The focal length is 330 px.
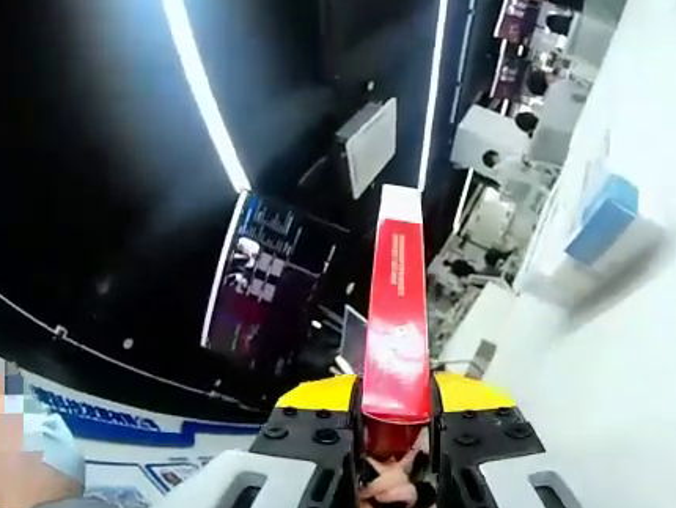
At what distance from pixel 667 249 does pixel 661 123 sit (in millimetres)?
154

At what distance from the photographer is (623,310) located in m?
0.160

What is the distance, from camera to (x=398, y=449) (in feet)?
0.332

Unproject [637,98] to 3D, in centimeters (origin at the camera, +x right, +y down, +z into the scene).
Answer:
(36.5, -19.0, 25.1)

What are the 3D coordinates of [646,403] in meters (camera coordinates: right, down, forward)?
(0.139, 0.077, 0.093)

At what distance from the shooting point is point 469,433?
0.228ft

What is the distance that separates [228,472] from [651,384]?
0.175m

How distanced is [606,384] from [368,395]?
155 mm

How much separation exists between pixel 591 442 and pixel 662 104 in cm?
30.3

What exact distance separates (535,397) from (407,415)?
0.227m

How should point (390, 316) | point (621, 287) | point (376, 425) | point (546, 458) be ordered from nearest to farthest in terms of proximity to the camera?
point (546, 458) < point (376, 425) < point (390, 316) < point (621, 287)

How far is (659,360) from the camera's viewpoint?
3.86 inches

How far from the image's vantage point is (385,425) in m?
0.098

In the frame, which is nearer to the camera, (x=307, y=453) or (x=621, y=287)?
(x=307, y=453)

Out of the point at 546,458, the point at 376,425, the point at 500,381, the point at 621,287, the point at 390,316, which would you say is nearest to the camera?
the point at 546,458

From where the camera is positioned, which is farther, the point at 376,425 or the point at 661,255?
the point at 661,255

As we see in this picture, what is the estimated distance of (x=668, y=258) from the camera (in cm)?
12.2

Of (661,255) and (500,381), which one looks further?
(500,381)

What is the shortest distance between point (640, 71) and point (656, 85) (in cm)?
11.1

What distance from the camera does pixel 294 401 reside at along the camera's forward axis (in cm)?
9.3

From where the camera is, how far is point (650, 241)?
153 mm

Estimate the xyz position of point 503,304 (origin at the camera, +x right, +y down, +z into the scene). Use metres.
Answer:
(1.017, 0.331, 1.868)

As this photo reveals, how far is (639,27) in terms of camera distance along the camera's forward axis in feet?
0.902
